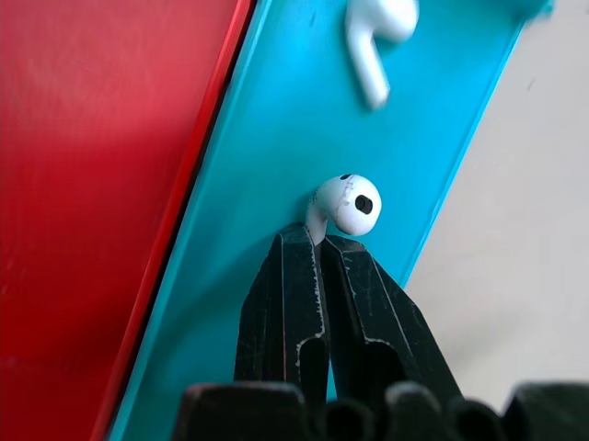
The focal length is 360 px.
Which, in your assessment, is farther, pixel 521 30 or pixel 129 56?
pixel 521 30

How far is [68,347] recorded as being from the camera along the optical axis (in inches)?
3.63

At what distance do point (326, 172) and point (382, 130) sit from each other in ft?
0.069

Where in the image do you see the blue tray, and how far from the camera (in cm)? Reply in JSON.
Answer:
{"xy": [275, 138], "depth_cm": 9.6}

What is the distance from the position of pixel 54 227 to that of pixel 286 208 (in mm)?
59

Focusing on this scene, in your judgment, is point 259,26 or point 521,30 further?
point 521,30

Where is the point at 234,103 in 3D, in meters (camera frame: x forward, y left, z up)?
(0.089, 0.014, 0.029)

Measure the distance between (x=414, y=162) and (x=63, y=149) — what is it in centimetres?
9.6

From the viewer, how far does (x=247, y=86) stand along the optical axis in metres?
0.089

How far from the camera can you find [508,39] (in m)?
0.111

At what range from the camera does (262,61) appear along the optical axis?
89 millimetres

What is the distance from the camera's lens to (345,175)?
9.1cm

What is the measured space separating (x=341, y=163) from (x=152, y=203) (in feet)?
0.174

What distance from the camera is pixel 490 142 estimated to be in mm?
117

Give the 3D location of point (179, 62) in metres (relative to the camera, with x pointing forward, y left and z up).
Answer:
(0.088, 0.027, 0.039)

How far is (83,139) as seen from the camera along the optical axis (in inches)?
3.41

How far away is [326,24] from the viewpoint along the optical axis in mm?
94
